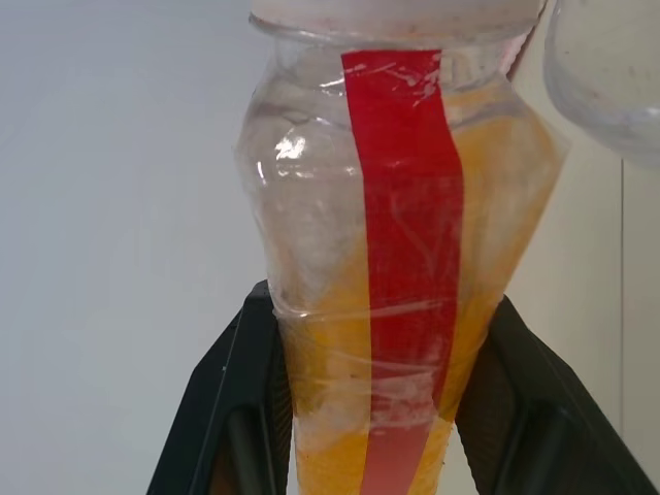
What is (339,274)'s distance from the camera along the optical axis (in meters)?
0.059

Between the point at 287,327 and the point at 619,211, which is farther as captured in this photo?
the point at 619,211

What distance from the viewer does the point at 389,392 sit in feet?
0.219

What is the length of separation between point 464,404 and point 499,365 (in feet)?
0.047

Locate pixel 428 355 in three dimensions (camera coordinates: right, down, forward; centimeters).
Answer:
(1.6, 1.6, 6.4)

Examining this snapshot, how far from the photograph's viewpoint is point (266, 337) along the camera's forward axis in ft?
0.214

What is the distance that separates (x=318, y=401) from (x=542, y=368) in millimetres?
37

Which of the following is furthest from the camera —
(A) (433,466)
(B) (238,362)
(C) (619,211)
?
(C) (619,211)

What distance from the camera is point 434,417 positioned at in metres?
0.072

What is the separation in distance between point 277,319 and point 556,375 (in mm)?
45

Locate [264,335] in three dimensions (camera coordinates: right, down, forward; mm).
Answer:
(-10, 14, 65)

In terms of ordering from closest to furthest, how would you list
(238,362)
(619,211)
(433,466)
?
(238,362)
(433,466)
(619,211)

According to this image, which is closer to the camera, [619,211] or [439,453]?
[439,453]

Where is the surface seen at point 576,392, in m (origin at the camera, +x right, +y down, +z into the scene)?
(0.039, 0.022, 0.063)

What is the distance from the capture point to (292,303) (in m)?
0.065

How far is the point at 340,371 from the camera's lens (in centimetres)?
6.7

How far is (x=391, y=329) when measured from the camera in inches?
2.41

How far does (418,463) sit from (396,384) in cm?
2.5

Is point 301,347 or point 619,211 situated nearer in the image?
point 301,347

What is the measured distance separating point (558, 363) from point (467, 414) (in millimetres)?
18

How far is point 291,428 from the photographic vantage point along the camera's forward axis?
0.256 ft

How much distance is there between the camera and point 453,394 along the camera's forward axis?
0.070 meters
